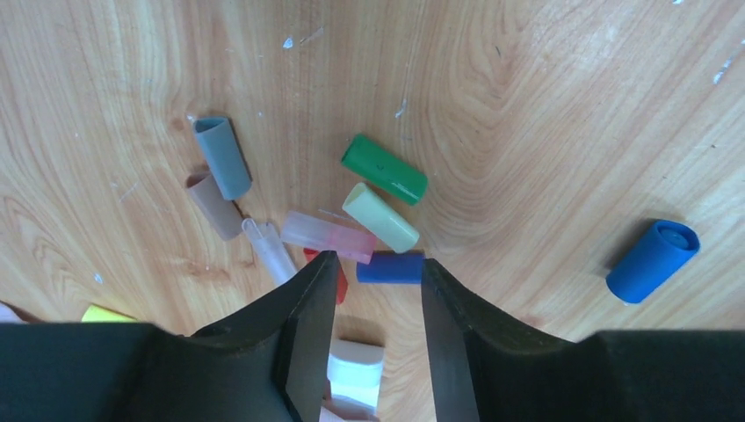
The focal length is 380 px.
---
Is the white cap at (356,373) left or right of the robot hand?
left
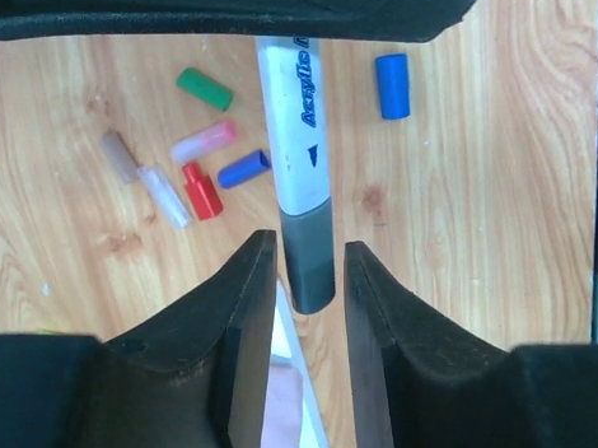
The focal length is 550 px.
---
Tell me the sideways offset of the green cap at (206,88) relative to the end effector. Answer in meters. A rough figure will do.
left: 0.06 meters
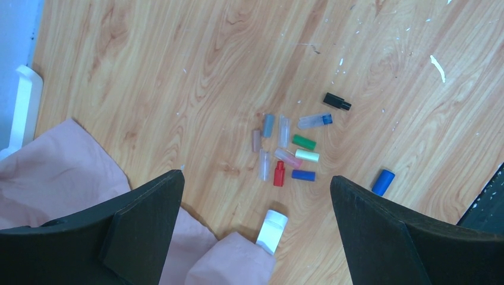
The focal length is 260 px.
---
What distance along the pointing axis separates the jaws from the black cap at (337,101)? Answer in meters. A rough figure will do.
~0.16 meters
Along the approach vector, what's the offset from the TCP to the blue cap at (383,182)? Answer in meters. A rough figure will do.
~0.09 meters
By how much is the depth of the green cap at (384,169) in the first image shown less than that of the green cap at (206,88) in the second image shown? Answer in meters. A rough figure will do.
0.17 meters
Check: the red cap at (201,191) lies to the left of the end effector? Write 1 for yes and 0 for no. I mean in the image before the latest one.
1
